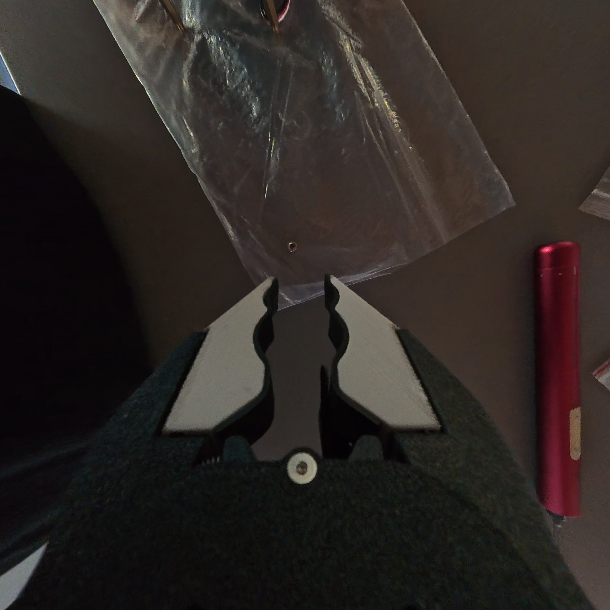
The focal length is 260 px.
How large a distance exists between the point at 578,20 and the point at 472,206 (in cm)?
11.3

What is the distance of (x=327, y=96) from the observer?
0.172 meters

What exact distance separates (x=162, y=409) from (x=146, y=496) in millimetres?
22

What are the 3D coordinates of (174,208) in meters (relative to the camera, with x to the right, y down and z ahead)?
(-0.100, -0.074, 0.197)

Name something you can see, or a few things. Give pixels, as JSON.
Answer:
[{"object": "crumpled clear plastic bag", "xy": [330, 148]}]

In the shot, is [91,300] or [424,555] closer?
[424,555]

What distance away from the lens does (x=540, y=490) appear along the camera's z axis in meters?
0.163

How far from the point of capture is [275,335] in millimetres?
193

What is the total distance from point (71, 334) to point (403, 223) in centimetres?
22.3

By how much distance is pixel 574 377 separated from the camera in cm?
14.7

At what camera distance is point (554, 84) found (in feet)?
0.496

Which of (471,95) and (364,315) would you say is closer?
(364,315)

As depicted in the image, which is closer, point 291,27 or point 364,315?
point 364,315

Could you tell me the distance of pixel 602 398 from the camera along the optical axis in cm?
16.1

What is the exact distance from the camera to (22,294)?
0.460ft

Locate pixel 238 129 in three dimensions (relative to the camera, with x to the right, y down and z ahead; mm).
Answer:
(-48, -126, 184)

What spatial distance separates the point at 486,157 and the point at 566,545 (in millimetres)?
261

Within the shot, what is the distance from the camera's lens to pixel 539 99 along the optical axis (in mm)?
153
